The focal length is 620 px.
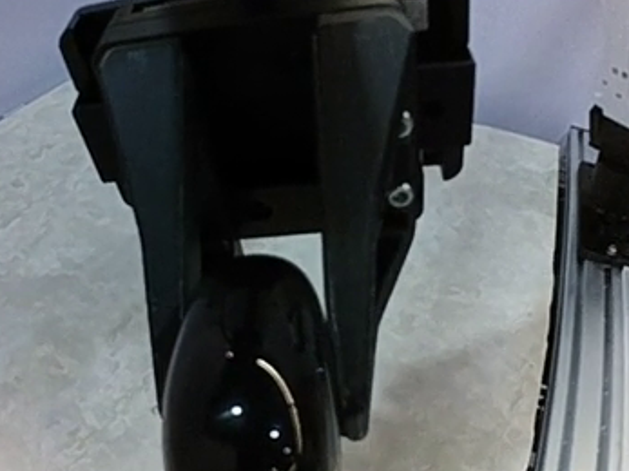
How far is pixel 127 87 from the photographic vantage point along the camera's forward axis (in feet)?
0.384

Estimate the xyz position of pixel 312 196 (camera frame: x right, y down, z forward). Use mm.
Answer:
(0, -10, 159)

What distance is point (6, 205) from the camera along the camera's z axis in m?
0.589

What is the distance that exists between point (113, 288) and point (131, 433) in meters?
0.152

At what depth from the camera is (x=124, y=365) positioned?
1.448ft

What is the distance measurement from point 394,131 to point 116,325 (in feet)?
1.348

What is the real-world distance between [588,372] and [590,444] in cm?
7.3

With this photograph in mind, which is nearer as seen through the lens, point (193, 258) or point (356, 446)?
point (193, 258)

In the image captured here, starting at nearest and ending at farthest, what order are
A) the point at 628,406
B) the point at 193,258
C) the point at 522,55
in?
the point at 193,258, the point at 628,406, the point at 522,55

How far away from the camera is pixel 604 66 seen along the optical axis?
0.508m

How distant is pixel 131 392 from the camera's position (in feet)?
1.380

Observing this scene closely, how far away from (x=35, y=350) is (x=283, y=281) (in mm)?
409

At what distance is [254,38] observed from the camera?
12.5cm

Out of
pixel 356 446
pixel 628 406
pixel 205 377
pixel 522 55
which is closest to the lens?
pixel 205 377

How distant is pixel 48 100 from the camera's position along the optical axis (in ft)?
2.597

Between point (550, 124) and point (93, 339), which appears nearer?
point (93, 339)

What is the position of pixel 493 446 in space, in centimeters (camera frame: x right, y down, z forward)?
(12.6, 14.8, 40.4)

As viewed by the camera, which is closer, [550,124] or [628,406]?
[628,406]

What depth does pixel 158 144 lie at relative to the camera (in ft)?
0.366

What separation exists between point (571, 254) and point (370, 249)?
0.543 meters

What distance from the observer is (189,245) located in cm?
10.6

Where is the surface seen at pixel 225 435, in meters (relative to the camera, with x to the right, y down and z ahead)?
(-0.012, 0.027, 0.080)

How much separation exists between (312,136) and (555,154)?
684mm
